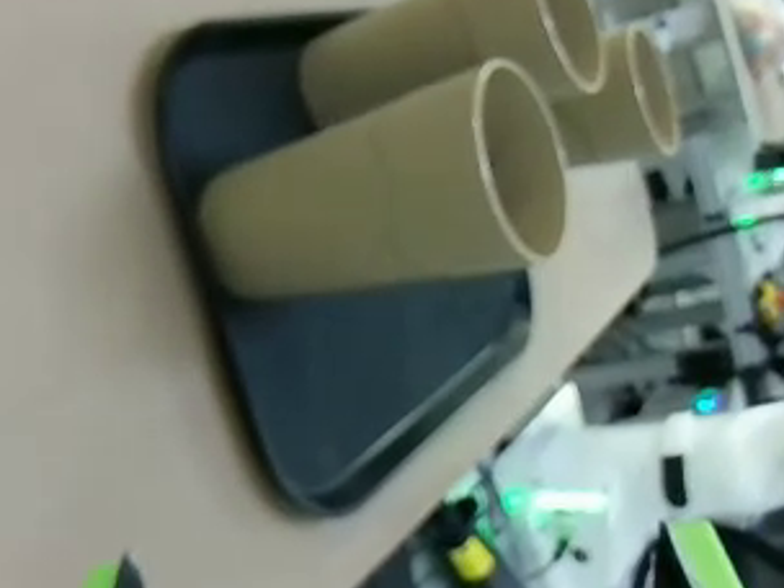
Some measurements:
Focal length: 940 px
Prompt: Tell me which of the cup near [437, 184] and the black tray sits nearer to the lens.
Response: the cup

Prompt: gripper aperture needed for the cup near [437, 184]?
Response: 0.072 meters

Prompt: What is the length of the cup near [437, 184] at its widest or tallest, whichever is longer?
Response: 0.166 meters

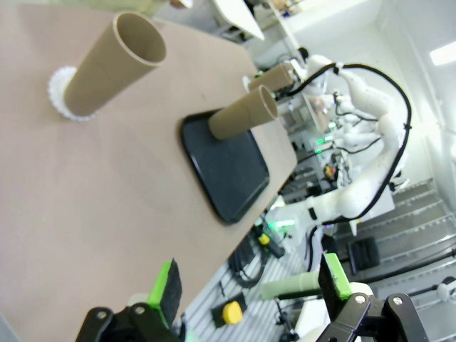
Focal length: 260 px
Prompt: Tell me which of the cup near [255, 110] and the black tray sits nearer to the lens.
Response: the cup

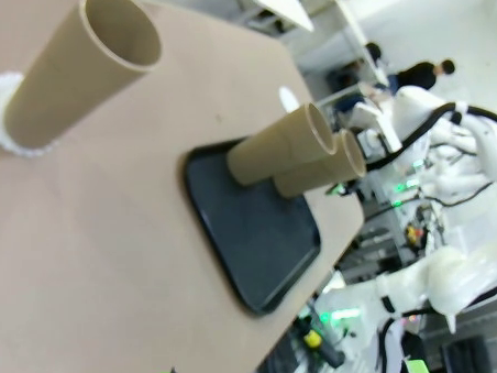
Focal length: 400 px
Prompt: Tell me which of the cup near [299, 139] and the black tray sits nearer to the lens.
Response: the cup

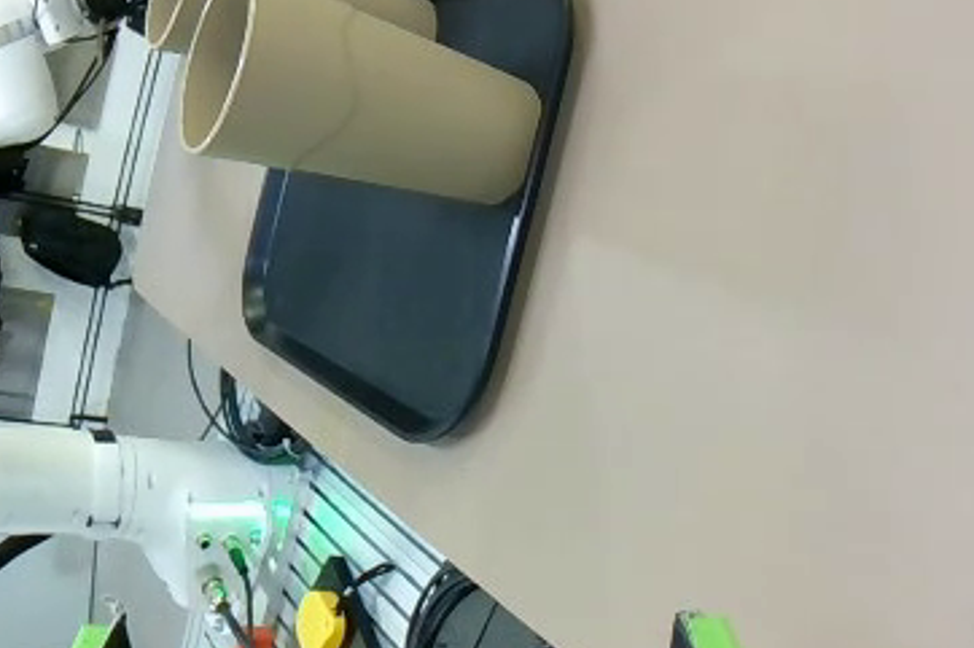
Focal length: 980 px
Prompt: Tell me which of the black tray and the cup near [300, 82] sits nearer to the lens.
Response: the cup

